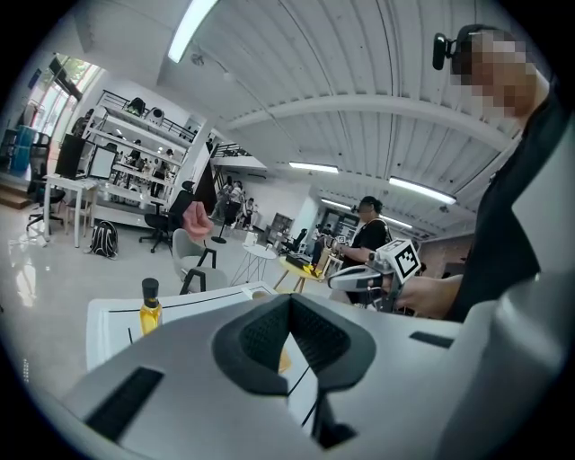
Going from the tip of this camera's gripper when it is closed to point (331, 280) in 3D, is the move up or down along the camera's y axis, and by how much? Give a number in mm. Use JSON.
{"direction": "down", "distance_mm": 55}

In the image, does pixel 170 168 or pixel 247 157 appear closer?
pixel 170 168

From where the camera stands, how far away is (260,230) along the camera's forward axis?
15.930 feet

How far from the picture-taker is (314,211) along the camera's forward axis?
4988mm

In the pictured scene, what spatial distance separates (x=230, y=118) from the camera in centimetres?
246.8

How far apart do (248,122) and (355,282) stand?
3.127m

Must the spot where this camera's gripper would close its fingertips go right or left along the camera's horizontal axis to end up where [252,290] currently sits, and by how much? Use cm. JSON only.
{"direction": "left", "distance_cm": 19.5}

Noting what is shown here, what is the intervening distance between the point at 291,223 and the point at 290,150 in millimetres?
2292

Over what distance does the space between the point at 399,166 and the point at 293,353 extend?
118.79 inches

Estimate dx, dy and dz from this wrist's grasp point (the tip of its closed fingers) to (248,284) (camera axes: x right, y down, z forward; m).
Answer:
(-0.225, 0.252, 0.580)

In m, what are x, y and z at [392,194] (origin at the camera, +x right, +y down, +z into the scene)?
(2.746, -0.894, 3.030)

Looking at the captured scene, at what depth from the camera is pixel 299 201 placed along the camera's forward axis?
14.974 ft

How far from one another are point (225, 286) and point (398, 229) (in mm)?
5900

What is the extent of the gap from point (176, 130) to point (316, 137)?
783.8cm

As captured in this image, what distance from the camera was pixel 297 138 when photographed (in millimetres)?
2632

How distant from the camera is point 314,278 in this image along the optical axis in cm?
141.7

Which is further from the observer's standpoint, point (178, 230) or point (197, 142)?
point (197, 142)

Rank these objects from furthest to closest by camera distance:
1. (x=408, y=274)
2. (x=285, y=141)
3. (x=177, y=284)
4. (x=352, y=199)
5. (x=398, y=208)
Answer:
(x=352, y=199) → (x=398, y=208) → (x=285, y=141) → (x=177, y=284) → (x=408, y=274)

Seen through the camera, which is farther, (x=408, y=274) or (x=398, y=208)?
(x=398, y=208)

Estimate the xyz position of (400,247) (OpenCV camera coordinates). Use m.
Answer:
(0.213, 0.037, 0.215)

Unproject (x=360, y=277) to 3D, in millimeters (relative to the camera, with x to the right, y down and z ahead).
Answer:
(138, 94, 233)

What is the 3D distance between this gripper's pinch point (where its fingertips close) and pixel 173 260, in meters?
1.134

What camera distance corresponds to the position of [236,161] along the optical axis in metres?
4.825

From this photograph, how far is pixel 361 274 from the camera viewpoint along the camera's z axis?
0.794 feet

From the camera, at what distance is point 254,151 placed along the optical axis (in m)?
3.595

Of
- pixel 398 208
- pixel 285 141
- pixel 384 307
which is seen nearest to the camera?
pixel 384 307

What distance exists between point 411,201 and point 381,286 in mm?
4051
